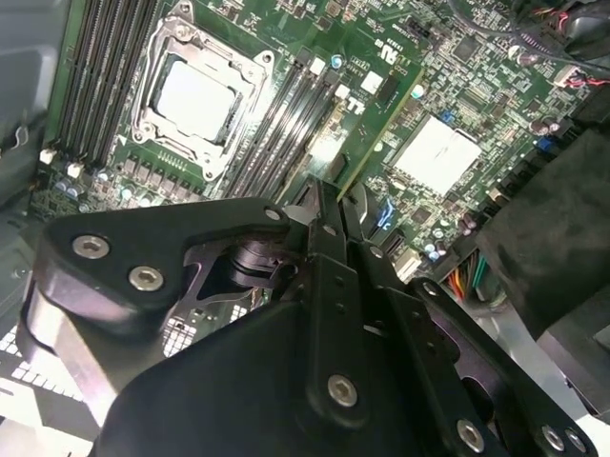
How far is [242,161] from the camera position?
27.3 cm

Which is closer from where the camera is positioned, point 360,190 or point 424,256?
point 360,190

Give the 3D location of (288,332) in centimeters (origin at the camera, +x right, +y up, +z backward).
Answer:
(-0.3, -2.2, -7.9)

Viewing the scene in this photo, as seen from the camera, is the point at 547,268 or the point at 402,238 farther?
the point at 402,238

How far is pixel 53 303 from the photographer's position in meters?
0.068

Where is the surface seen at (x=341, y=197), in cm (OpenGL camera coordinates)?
(1.6, 1.2, -15.7)

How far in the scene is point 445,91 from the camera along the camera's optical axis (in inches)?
9.53

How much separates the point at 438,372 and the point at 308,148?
20.9cm

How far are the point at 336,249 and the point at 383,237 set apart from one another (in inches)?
7.59

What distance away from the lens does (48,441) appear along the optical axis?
20.9cm

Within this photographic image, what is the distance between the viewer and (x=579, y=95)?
238mm

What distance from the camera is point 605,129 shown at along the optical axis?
8.59 inches

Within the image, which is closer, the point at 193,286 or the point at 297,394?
the point at 297,394

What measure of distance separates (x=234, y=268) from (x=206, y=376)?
0.158ft

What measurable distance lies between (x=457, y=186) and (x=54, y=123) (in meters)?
0.294

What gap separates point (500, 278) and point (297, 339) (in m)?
0.197

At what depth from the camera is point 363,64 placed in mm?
236

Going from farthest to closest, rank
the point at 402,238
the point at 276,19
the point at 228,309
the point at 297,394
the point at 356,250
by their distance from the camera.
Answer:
the point at 228,309
the point at 402,238
the point at 276,19
the point at 356,250
the point at 297,394

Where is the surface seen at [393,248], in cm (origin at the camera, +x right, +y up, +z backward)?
(7.0, -1.8, -29.5)

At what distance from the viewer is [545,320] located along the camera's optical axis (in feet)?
0.630

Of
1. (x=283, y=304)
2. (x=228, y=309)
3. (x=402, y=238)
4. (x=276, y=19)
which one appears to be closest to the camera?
(x=283, y=304)

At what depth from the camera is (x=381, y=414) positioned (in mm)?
70

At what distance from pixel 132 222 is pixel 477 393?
0.095 metres
